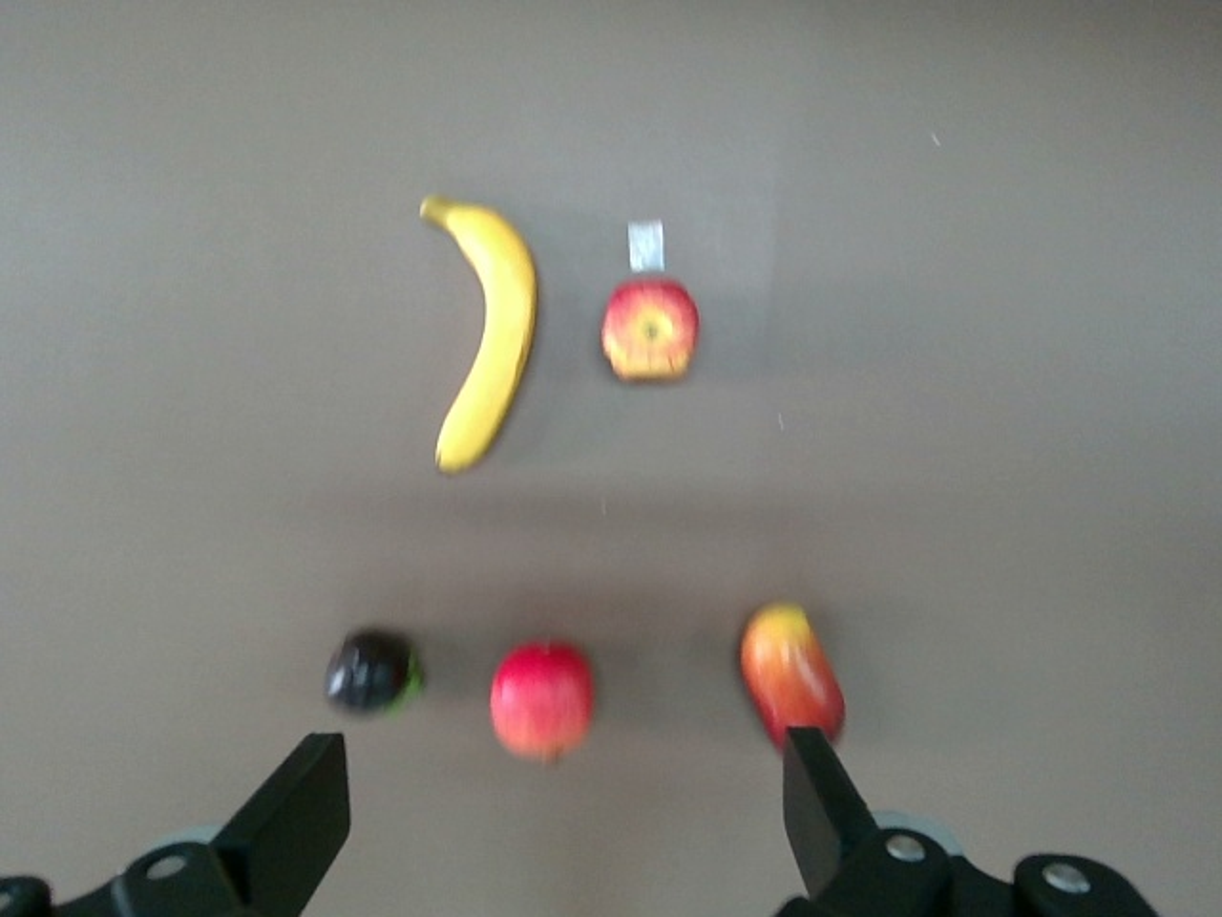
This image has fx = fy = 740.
Which side of the red-yellow fruit at column 787, row 669, right or left from the camera's view, is farther from the apple at column 541, row 702 for a hand to reach in?
Right.

If detections are sorted by top-left-origin y in descending order, which comes first, the banana at column 493, row 249 or the apple at column 541, row 702?
The apple.

Treating the picture as a map oriented with north at the top, which is further south: the red-yellow fruit at column 787, row 669 or the banana at column 493, row 249?
The red-yellow fruit.

Nudge the banana at column 493, row 249 a little leftward in the picture: are the red-yellow fruit at column 787, row 669 and the banana at column 493, row 249 then further apart or closer together?
Further apart.

